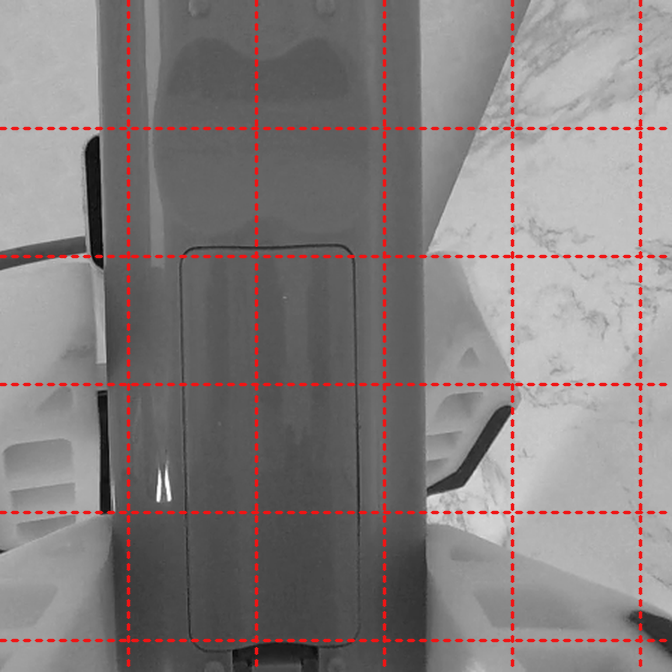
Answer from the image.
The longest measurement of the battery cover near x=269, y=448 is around 57 mm.
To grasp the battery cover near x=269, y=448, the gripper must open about 25 mm.
